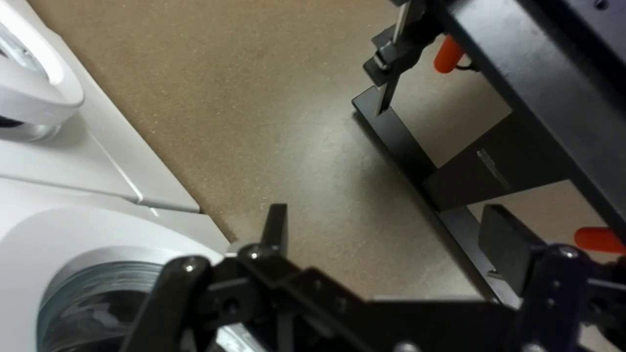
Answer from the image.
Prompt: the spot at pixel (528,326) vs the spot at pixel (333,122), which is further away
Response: The spot at pixel (333,122)

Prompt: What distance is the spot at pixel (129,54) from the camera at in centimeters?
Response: 107 cm

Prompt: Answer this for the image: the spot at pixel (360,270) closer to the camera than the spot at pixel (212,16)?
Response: Yes

